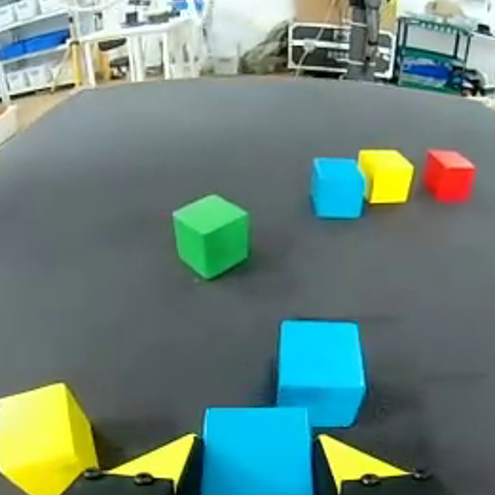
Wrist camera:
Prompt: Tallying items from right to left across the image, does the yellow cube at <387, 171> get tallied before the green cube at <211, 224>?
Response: yes

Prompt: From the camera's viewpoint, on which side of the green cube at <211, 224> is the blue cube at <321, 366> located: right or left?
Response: right

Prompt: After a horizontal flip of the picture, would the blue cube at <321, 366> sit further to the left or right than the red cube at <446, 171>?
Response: right

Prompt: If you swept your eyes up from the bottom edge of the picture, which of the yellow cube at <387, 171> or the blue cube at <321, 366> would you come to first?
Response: the blue cube

